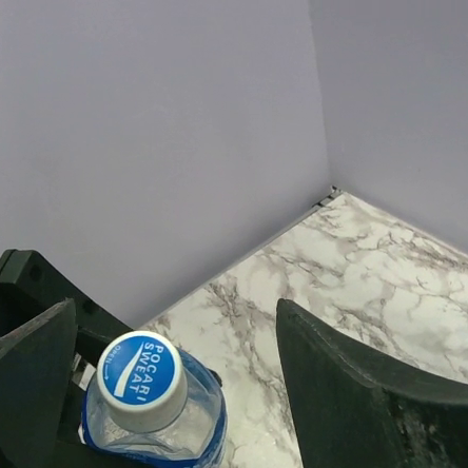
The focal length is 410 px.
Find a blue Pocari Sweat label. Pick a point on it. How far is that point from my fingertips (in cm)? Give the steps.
Where the fingertips would meet: pixel (174, 310), depth ≈ 14.9 cm
Blue Pocari Sweat label: pixel (139, 368), depth ≈ 14.0 cm
Forward = object depth − fingertip depth = 14.0 − 14.9 = -0.9 cm
Right of the fingertips ≈ -1.2 cm
Down from the fingertips ≈ 1.9 cm
Distance = √(forward² + right² + down²) = √((-0.9)² + (-1.2)² + 1.9²) = 2.4 cm
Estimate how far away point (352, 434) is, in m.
0.08
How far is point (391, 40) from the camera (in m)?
0.59
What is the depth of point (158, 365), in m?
0.14
